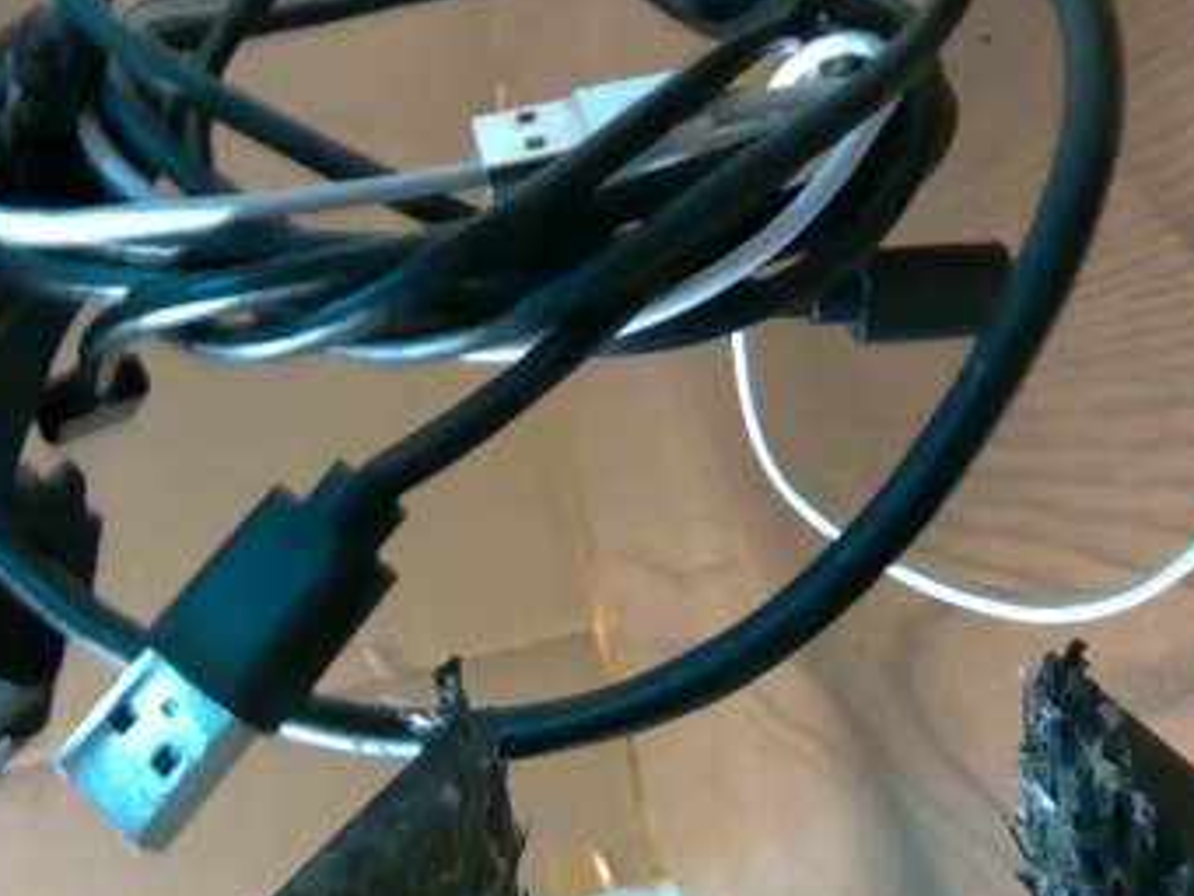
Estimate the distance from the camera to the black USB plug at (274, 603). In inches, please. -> Along the camera's viewing axis, the black USB plug at (274, 603) is 3.8 inches out.
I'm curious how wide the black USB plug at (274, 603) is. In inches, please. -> The span of the black USB plug at (274, 603) from edge to edge is 0.6 inches.
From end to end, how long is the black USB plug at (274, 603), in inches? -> The real-world length of the black USB plug at (274, 603) comes to approximately 1.4 inches.
